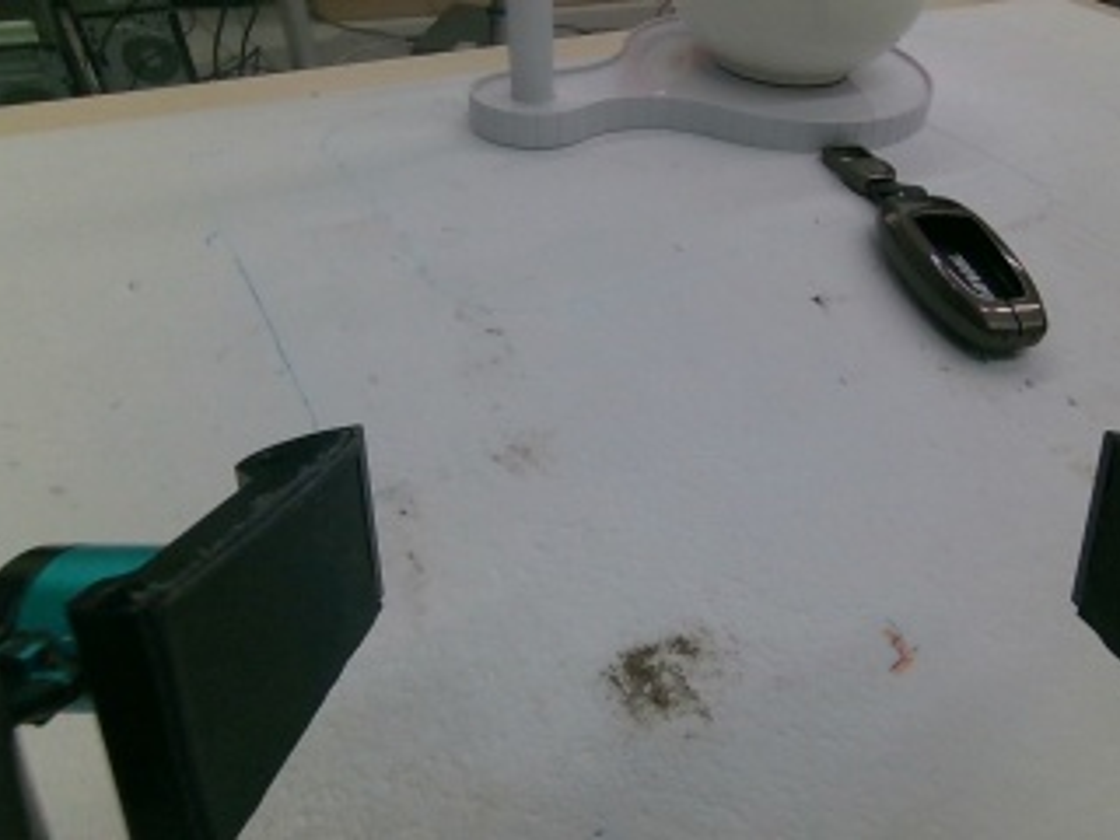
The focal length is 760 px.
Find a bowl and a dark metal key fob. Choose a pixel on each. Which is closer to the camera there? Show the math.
Bowl: pixel (789, 43), depth ≈ 35.3 cm
Dark metal key fob: pixel (957, 267), depth ≈ 26.9 cm
Comparison: 26.9 < 35.3
Closer: dark metal key fob
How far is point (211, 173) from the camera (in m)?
0.30
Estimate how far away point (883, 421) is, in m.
0.23
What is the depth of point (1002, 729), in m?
0.16
